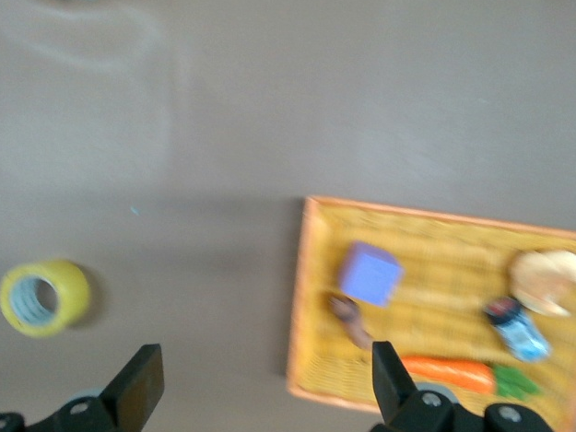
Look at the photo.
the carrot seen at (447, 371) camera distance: 50 centimeters
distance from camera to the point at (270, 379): 55 centimeters
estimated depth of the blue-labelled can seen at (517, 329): 47 centimeters
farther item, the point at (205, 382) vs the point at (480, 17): the point at (205, 382)
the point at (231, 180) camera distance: 53 centimeters
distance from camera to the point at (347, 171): 51 centimeters
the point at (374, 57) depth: 50 centimeters
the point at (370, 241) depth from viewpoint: 51 centimeters
